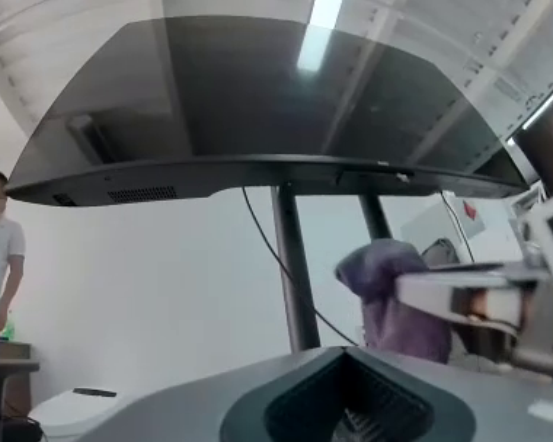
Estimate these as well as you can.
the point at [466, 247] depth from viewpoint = 81.5 cm
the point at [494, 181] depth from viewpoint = 38.9 cm
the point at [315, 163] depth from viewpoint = 32.1 cm
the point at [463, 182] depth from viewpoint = 38.2 cm
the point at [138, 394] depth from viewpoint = 84.4 cm
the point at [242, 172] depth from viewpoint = 31.9 cm
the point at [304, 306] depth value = 33.9 cm
